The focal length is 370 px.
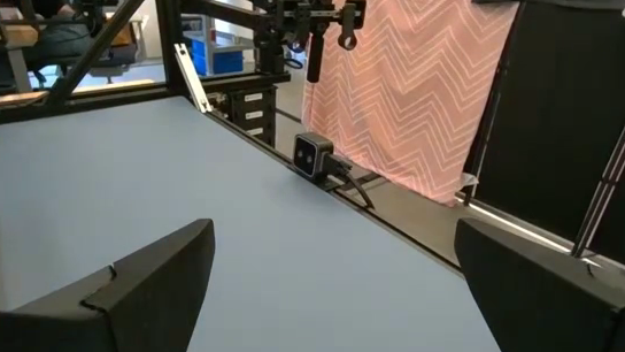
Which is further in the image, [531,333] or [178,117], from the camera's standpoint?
[178,117]

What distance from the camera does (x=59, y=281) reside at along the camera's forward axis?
307 mm

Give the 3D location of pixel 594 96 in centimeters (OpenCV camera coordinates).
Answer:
(107.3, -30.5, 143.1)

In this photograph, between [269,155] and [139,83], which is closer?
[269,155]

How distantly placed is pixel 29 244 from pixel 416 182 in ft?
6.509

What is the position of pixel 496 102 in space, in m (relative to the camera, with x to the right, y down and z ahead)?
(0.839, -0.333, 1.709)

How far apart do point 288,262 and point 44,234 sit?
9.73 inches

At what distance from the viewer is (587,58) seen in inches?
55.41

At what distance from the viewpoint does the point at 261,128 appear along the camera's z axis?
104.1 cm

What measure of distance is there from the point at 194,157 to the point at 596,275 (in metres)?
0.533

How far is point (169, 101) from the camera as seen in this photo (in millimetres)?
800

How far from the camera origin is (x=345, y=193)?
46.9 centimetres

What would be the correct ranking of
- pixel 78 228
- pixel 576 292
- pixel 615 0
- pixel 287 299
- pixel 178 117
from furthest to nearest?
1. pixel 615 0
2. pixel 178 117
3. pixel 78 228
4. pixel 287 299
5. pixel 576 292

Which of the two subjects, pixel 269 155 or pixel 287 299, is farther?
pixel 269 155

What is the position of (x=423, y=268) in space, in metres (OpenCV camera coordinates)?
(0.106, 0.089, 0.361)

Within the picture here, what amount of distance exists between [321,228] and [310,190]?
0.085 metres

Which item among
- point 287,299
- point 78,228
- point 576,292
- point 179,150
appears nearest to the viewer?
point 576,292

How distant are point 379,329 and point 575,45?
1.597 metres

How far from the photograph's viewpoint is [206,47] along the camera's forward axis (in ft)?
9.499

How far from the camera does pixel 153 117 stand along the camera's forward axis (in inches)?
27.53

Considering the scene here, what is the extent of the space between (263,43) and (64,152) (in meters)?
0.537

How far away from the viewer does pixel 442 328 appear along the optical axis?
0.300m

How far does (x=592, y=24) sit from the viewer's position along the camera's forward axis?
1.369m
